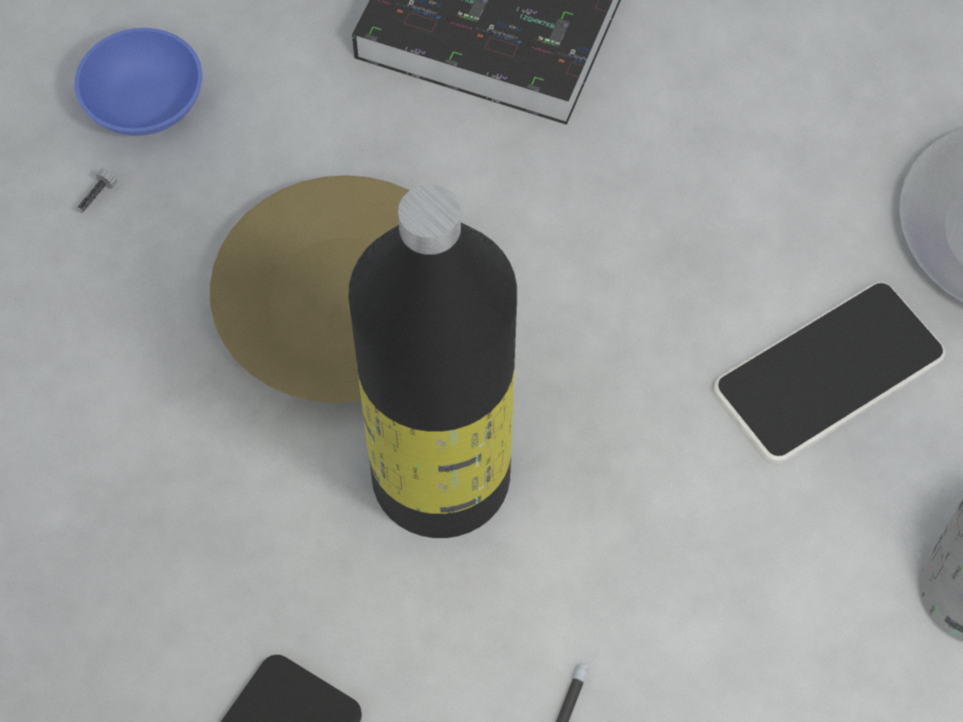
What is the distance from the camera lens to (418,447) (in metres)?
1.017

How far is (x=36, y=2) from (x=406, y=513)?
49.9 cm

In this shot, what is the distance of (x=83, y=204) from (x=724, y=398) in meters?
0.449

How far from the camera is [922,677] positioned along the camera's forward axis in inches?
43.06

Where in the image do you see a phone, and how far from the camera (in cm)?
[828, 371], 117.9 cm

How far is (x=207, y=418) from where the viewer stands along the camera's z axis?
1173 mm

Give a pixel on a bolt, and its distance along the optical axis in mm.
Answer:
(101, 184), 1244 mm

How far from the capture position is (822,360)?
118.3cm

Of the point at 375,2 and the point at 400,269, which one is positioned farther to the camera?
the point at 375,2

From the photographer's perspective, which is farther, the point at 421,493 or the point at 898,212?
the point at 898,212

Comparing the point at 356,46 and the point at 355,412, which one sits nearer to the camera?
the point at 355,412

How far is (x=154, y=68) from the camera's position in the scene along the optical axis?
1.293 metres

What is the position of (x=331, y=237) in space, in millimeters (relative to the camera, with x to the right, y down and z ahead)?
(-101, -83, 1230)

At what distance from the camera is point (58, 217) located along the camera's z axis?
1242mm

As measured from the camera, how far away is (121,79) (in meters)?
1.290

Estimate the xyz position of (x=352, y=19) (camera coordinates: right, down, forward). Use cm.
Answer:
(-9.3, -24.7, 132.1)

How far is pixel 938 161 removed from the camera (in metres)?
1.244

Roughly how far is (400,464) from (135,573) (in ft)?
0.646

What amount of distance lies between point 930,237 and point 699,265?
0.510ft
